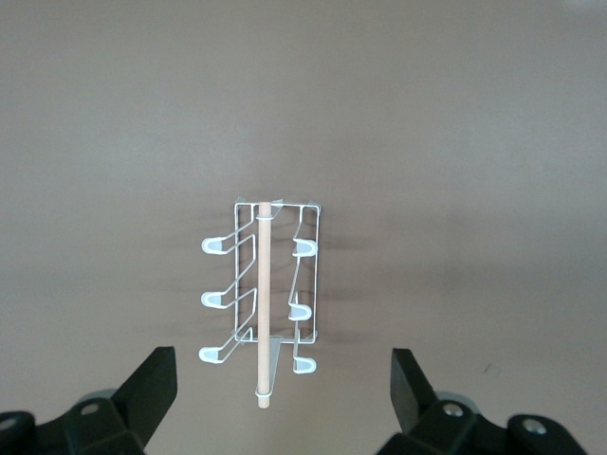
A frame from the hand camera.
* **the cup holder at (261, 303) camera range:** 16.7 inches.
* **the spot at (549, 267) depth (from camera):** 23.4 inches.
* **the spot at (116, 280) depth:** 23.8 inches.
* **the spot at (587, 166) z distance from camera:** 22.4 inches.
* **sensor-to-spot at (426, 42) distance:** 21.5 inches.
